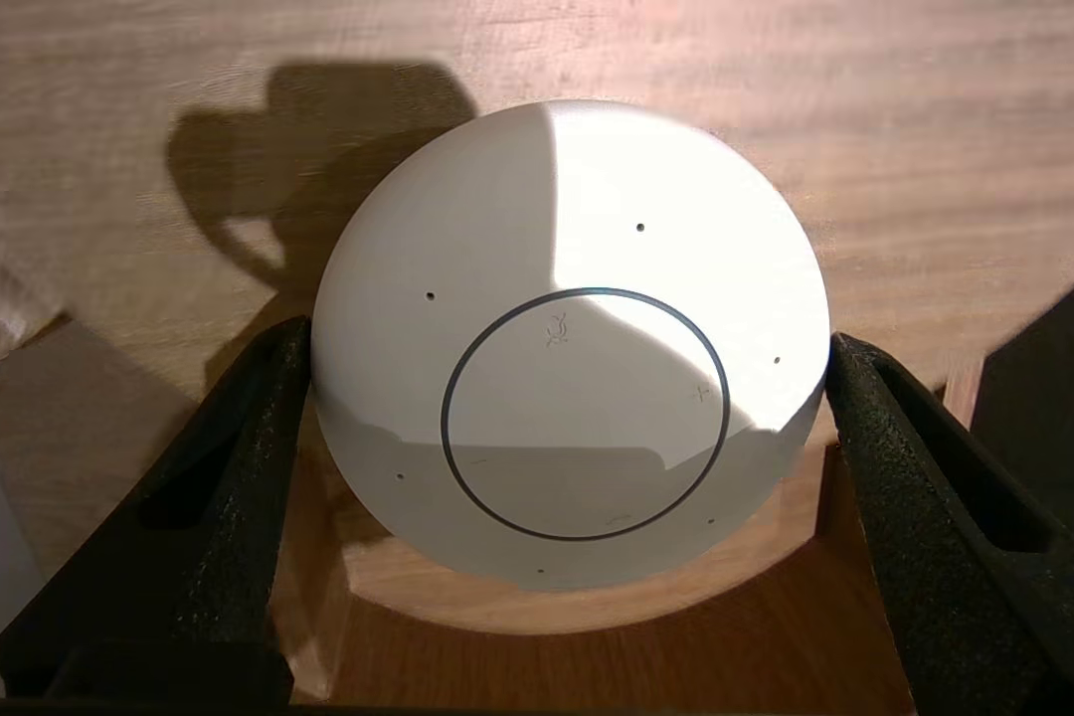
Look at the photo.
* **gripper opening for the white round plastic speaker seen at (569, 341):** 3.7 in.
